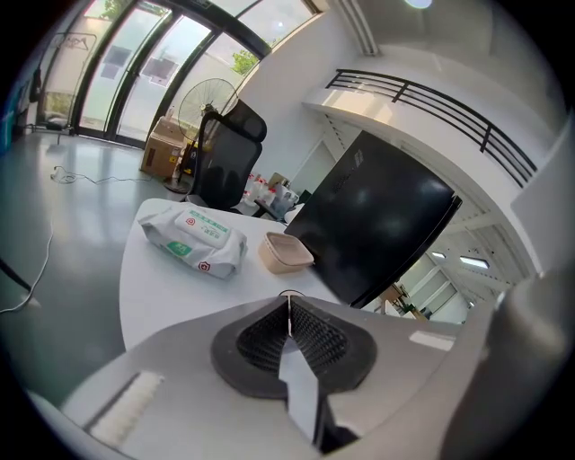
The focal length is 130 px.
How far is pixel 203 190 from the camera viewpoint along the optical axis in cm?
71.6

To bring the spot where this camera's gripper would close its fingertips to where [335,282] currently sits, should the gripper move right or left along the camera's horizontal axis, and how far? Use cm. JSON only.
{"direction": "right", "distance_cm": 14.9}

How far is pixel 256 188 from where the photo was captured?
234.1 cm

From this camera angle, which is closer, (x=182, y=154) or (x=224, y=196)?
(x=224, y=196)

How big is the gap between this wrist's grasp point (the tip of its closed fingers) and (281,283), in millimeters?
230

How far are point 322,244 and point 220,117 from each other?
831 mm

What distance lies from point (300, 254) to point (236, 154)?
795mm

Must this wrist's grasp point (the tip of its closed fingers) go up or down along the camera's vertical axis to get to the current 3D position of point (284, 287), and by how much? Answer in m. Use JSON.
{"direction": "down", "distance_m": 0.090}

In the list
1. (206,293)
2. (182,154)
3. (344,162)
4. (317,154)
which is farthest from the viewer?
(317,154)

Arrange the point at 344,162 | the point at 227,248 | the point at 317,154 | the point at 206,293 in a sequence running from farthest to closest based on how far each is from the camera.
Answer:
the point at 317,154 → the point at 344,162 → the point at 227,248 → the point at 206,293

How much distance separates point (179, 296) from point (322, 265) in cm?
39.1

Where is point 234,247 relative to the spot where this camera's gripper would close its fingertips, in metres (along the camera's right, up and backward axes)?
(-0.108, 0.019, -0.135)

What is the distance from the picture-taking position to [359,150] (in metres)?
0.364

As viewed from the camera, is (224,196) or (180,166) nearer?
(224,196)

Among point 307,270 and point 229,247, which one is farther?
point 307,270

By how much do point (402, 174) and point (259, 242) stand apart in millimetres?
467

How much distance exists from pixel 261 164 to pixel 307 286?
119.88 inches

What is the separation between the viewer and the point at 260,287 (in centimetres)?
27.5

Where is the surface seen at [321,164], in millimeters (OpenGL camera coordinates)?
(1053, 1988, -3873)

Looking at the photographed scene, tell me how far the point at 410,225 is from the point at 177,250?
518 millimetres

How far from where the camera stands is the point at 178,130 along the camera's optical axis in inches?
57.33

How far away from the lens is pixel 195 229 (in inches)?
8.37

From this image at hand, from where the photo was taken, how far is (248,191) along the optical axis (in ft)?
7.662

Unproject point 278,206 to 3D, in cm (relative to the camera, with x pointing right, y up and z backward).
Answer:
(-19.7, 56.7, -327.7)

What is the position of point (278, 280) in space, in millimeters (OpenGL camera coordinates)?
(-22, -128, -324)

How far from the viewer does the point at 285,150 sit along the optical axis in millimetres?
2905

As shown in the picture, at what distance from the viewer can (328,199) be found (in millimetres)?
424
